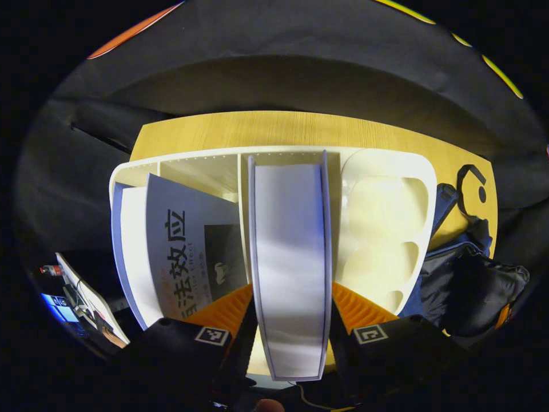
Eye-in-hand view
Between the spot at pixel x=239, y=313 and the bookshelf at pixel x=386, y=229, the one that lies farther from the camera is the bookshelf at pixel x=386, y=229.
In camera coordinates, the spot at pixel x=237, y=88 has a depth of 247 mm.
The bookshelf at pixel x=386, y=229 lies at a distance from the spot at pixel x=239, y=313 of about 132 mm.
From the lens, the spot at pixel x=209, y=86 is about 236 mm away.
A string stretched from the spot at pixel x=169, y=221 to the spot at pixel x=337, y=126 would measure 339 mm.
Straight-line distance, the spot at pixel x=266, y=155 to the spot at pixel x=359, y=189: 77 mm.
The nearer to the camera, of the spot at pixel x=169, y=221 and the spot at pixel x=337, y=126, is the spot at pixel x=169, y=221.
